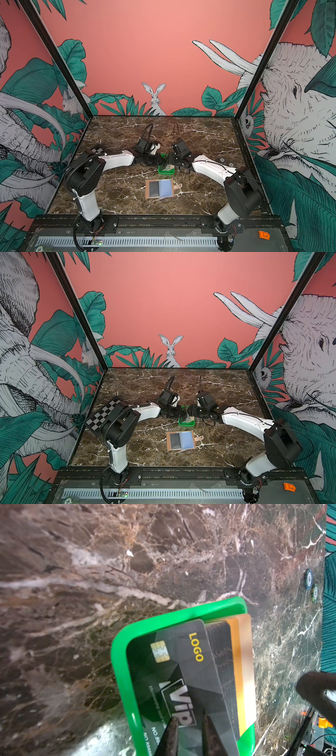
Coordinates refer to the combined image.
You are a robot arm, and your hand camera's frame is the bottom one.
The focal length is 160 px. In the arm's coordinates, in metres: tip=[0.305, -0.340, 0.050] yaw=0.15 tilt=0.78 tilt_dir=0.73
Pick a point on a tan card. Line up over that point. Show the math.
Tan card: pixel (245, 669)
Where the gripper would land: (186, 725)
Gap right in the picture ≈ 0.047 m
Gap up in the picture ≈ 0.025 m
Picture right, in the arm's axes = (cos(yaw), sin(yaw)) = (cos(0.15), sin(0.15)) = (0.989, 0.149)
Picture up, in the arm's axes = (-sin(yaw), cos(yaw)) = (-0.149, 0.989)
Move = gap right × picture right + gap up × picture up = 0.047 × (0.989, 0.149) + 0.025 × (-0.149, 0.989) = (0.043, 0.032) m
Target = tip + move = (0.305, -0.340) + (0.043, 0.032) = (0.348, -0.308) m
Length of the move = √(0.043² + 0.032²) = 0.054 m
Lined up to begin with (within 0.02 m)? 0.054 ≥ 0.02, so no
